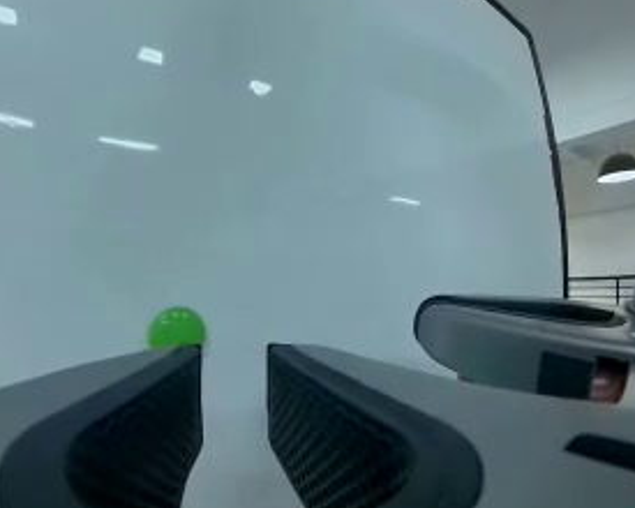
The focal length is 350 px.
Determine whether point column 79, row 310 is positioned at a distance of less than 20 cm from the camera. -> Yes
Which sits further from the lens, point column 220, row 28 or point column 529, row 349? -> The more distant is point column 220, row 28.
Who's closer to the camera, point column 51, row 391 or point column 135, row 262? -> Looks like point column 51, row 391.
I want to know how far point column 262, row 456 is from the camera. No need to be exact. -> The camera is 21 cm from point column 262, row 456.
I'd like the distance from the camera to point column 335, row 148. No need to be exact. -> Around 24 cm.
